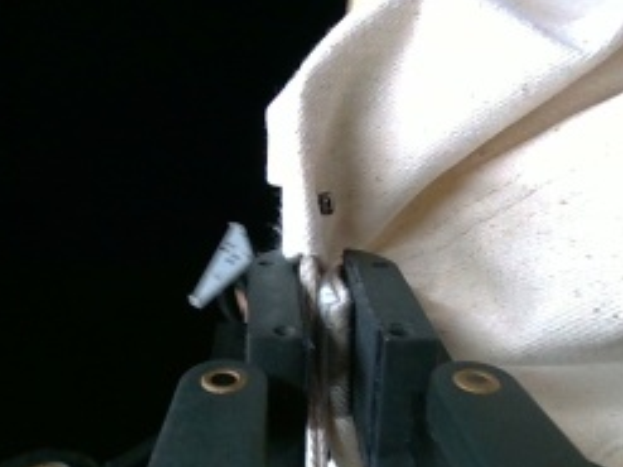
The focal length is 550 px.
1. Please identify which of the spot at pixel (97, 299) and the spot at pixel (404, 405) is nearest the camera.
[A] the spot at pixel (97, 299)
[B] the spot at pixel (404, 405)
[B] the spot at pixel (404, 405)
2. How far would I have to move to get from the spot at pixel (223, 443) to the spot at pixel (218, 117) in a straight line?
[A] 1.3 metres
[B] 2.1 metres
[A] 1.3 metres
3. Please report the distance between the lens and the spot at pixel (170, 266).
[A] 4.6 metres
[B] 1.3 metres
[C] 2.4 metres
[D] 0.7 metres
[B] 1.3 metres
4. farther from camera: the spot at pixel (223, 443) than the spot at pixel (99, 263)?
[A] Yes
[B] No
[B] No
5. Are the camera and the spot at pixel (155, 354) separated by more than 0.76 metres?
[A] No
[B] Yes
[B] Yes
6. Between the spot at pixel (97, 299) and the spot at pixel (155, 354), how far is it?
[A] 0.4 metres
[B] 0.2 metres
[C] 0.9 metres
[D] 0.1 metres
[B] 0.2 metres
7. the depth at the spot at pixel (218, 117)?
[A] 0.4 metres
[B] 0.6 metres
[C] 0.9 metres
[D] 1.3 metres
[D] 1.3 metres
